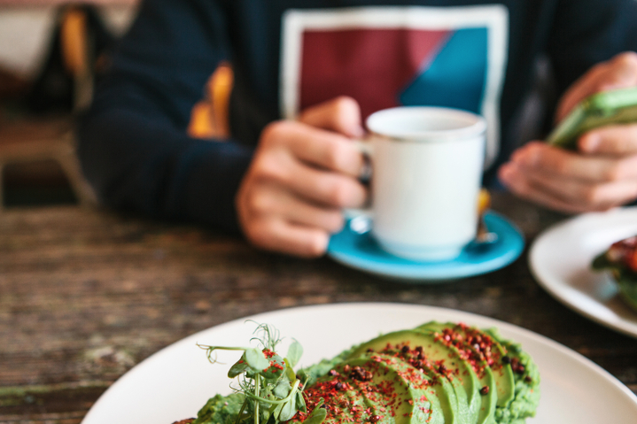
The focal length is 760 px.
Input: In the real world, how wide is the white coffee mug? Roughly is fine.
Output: ~3 inches.
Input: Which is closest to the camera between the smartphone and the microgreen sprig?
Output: The microgreen sprig.
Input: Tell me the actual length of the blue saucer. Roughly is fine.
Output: ~5 inches.
